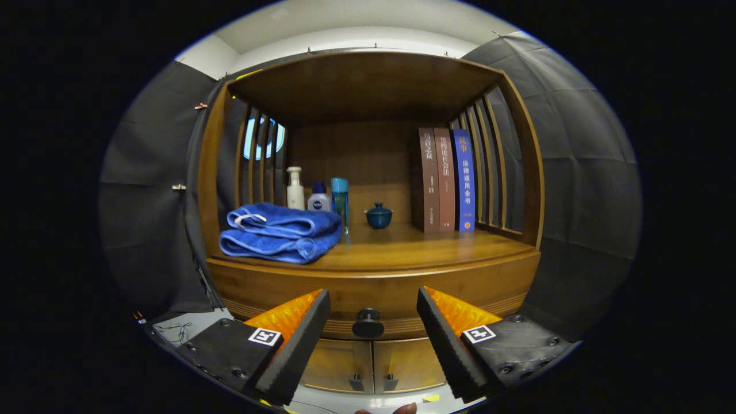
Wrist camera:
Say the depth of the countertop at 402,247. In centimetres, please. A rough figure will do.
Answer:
roughly 30 cm
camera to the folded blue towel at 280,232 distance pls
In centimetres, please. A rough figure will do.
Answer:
roughly 25 cm
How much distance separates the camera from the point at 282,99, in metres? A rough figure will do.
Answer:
roughly 0.32 m
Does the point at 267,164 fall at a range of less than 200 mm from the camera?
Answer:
no
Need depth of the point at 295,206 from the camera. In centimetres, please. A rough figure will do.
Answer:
roughly 43 cm
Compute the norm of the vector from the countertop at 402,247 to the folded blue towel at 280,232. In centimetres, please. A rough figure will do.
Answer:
roughly 19 cm
